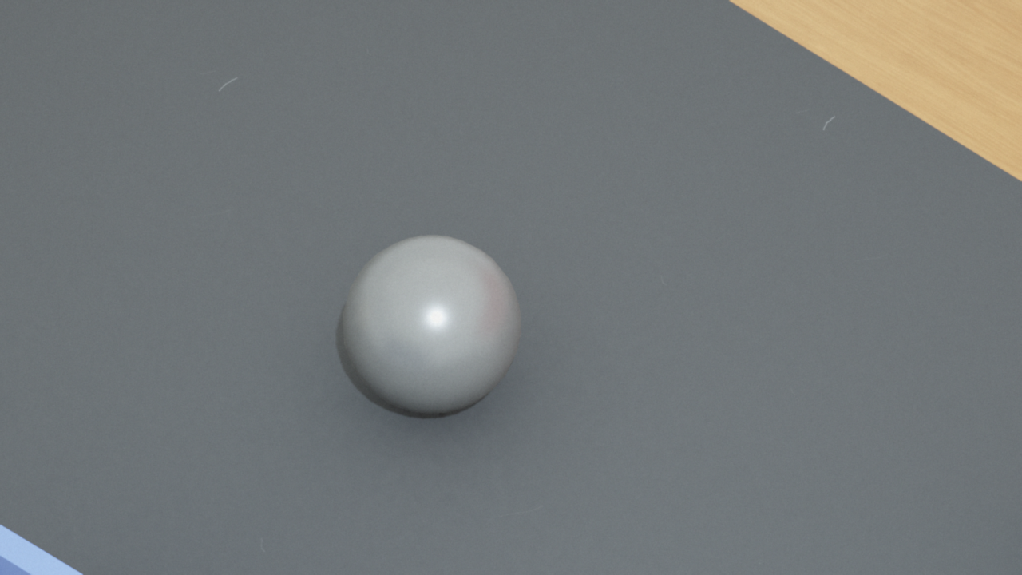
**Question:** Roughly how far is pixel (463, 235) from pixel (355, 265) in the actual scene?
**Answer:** around 4.2 centimetres

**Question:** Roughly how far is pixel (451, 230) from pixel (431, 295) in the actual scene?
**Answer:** around 10.0 centimetres

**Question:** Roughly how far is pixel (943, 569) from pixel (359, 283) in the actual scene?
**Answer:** around 19.8 centimetres

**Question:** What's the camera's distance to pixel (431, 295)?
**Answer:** around 42.5 centimetres

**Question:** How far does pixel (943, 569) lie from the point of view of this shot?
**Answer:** around 42.8 centimetres

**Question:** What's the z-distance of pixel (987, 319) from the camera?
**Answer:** around 50.0 centimetres

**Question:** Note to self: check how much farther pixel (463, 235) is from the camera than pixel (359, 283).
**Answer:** around 8.2 centimetres

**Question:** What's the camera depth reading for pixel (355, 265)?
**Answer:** around 50.8 centimetres

